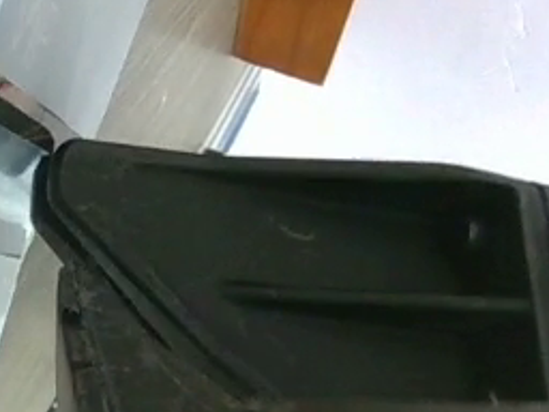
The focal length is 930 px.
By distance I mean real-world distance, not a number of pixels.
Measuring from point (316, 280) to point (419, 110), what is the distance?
59.2 cm

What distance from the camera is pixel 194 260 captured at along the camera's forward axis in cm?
15.5

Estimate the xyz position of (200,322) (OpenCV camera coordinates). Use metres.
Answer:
(-0.012, 0.018, 0.150)

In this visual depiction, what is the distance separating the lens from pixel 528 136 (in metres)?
0.74

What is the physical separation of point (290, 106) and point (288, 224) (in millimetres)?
600

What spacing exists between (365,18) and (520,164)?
6.20 inches

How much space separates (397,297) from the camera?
16.2cm

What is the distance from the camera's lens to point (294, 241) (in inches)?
6.49

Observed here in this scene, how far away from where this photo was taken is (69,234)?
15.1cm

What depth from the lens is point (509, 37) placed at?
69.7cm

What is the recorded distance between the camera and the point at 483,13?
69.1 centimetres

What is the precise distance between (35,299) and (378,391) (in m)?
0.11

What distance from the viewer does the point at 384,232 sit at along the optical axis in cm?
17.3

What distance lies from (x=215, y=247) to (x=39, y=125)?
0.04m

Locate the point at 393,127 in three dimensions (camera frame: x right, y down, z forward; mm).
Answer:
(86, -61, 752)

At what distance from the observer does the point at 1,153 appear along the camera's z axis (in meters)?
0.14

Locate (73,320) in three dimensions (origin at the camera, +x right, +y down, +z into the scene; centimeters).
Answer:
(-2.3, 1.4, 10.8)
